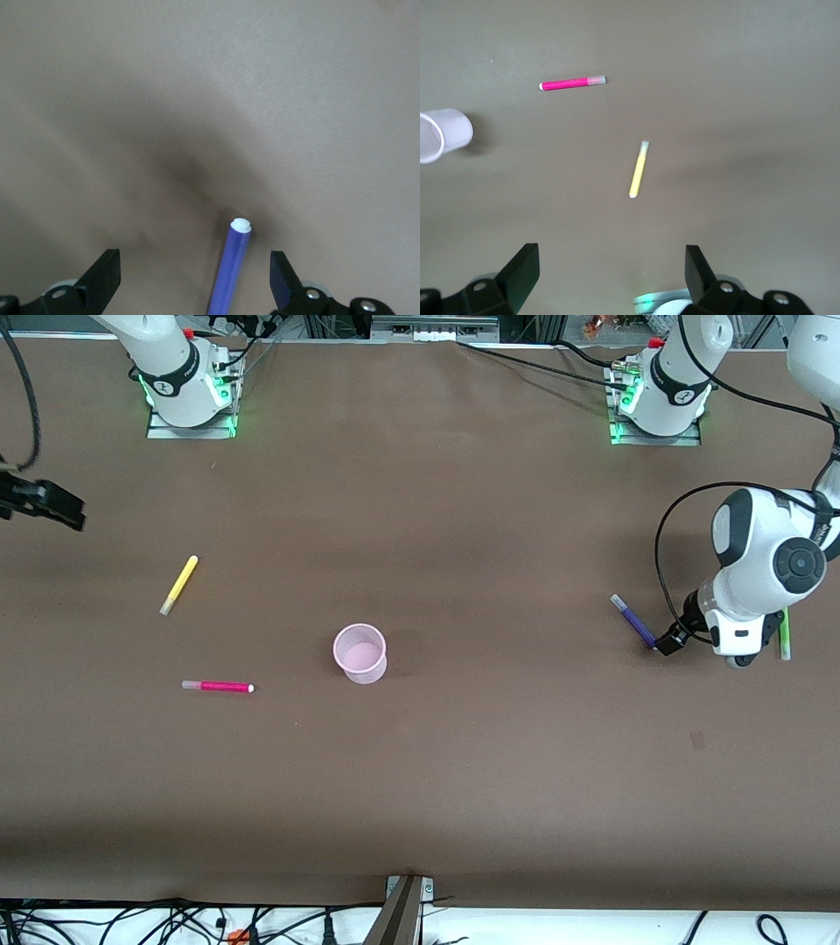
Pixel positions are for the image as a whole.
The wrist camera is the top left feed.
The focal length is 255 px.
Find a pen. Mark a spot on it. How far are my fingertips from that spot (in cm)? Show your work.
Where the fingertips would meet: at (196, 256), depth ≈ 16.4 cm
Pen: at (231, 272), depth ≈ 18.1 cm
Ahead = object depth - fingertip depth = 18.1 - 16.4 = 1.7 cm
Right of the fingertips ≈ 2.4 cm
Down from the fingertips ≈ 1.8 cm
Straight-line distance = √(ahead² + right² + down²) = √(1.7² + 2.4² + 1.8²) = 3.4 cm
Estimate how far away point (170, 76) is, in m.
0.169
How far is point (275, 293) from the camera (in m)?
0.134
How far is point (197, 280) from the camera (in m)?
0.198
